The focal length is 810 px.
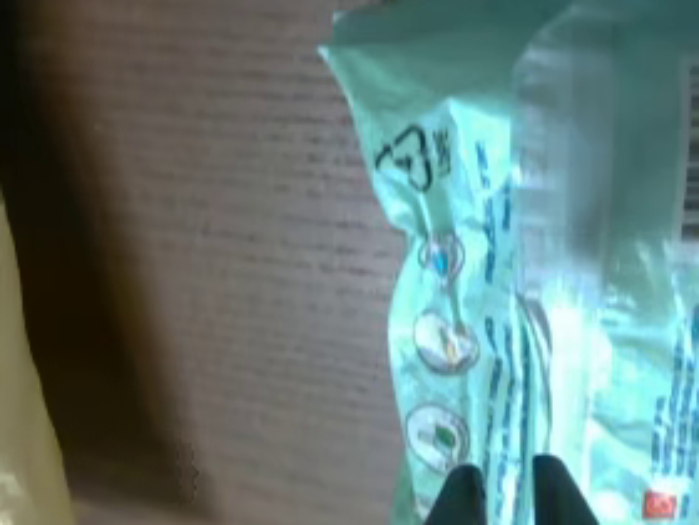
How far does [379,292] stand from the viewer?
160 millimetres

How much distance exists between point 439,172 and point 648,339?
0.04 m

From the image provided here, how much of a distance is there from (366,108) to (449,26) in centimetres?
1.6

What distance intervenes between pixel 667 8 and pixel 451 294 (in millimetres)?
50

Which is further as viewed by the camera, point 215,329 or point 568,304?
point 215,329

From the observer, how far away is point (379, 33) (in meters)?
0.12

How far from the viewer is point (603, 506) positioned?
125 mm

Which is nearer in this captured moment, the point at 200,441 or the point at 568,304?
the point at 568,304

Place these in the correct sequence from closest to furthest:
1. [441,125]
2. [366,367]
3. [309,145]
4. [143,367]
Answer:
[441,125], [309,145], [366,367], [143,367]

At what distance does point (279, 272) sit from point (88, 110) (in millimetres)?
47

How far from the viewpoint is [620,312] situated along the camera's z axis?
108 mm

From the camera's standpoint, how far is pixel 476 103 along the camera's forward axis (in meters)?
0.10

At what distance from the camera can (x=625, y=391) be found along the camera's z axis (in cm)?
11.5

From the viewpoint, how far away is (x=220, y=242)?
0.547ft

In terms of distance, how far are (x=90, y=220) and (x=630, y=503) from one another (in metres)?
0.12

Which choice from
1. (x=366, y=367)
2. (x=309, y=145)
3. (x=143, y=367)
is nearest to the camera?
(x=309, y=145)

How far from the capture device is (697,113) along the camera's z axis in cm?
9.5

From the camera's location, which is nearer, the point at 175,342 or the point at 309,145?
the point at 309,145

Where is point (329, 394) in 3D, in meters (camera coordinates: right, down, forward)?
(-0.003, 0.028, 0.179)

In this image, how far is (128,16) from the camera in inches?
5.79

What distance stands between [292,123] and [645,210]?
0.226 ft

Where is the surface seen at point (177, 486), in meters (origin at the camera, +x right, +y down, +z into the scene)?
(-0.041, 0.056, 0.212)

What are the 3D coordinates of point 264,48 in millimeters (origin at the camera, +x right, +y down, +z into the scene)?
(-14, -37, 141)
